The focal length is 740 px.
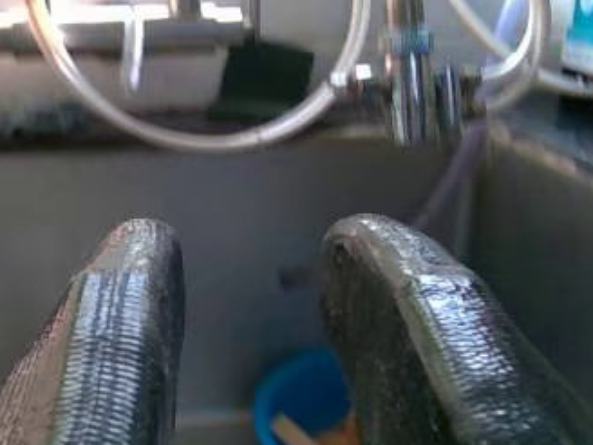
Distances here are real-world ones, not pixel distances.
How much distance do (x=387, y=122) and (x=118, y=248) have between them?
0.908 feet

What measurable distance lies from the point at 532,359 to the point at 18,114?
45.5 centimetres

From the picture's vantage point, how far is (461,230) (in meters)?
0.54

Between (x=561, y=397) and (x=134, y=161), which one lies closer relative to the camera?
(x=561, y=397)

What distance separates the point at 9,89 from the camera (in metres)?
0.46

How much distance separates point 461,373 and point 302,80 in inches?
18.99

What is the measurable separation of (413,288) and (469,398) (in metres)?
0.01

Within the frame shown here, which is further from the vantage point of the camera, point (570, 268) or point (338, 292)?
point (570, 268)

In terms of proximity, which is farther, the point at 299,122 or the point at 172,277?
the point at 299,122

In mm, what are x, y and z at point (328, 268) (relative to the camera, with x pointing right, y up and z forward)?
(4, -6, 104)

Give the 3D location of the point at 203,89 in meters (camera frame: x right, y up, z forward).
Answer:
(-0.069, 0.097, 0.516)

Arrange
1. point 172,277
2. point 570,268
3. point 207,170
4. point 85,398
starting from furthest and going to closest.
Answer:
point 207,170
point 570,268
point 172,277
point 85,398

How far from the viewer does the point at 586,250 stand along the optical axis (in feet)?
1.39

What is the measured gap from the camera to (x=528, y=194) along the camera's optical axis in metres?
0.47

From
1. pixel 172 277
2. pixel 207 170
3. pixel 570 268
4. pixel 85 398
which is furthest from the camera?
pixel 207 170

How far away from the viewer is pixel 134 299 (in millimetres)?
70

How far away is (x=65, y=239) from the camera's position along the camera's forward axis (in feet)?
1.60

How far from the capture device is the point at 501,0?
0.55m

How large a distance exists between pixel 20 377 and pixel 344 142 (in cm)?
45.8

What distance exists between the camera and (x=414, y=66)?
34.0 cm

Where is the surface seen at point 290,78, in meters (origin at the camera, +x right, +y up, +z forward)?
(-0.006, 0.106, 0.530)

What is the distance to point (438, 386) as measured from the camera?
6.5 centimetres
